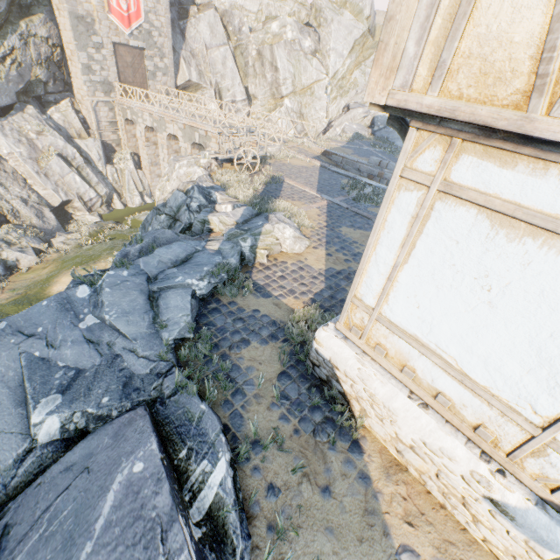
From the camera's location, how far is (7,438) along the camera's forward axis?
328 cm

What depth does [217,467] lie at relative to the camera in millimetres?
3352

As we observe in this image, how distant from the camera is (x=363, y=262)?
3.68m

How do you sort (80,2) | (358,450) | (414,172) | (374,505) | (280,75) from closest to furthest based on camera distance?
(414,172), (374,505), (358,450), (80,2), (280,75)

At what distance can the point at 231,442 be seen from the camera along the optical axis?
3.84m

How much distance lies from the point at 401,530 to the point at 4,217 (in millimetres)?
27049

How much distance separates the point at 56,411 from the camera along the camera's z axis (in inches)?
132

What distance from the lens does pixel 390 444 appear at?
399cm

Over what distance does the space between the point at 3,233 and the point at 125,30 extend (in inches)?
763

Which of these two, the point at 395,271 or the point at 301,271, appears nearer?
the point at 395,271

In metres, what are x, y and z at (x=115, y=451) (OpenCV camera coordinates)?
(-1.67, 1.74, 2.83)

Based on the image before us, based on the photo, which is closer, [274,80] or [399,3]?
[399,3]

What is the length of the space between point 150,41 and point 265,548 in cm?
3542

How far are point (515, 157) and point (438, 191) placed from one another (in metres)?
0.62

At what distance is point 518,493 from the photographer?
9.52 feet

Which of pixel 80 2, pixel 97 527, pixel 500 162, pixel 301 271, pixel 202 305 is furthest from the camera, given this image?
pixel 80 2

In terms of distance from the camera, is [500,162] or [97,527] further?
[500,162]

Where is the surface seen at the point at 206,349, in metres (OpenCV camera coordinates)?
(-1.28, 1.20, 4.84)

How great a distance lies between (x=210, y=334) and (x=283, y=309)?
1716 millimetres

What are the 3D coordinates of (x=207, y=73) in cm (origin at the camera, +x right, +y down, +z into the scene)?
(-798, -2278, 3095)

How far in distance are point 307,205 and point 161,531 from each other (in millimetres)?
10497

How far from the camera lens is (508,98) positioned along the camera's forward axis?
6.77 feet

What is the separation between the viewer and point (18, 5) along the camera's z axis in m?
19.7
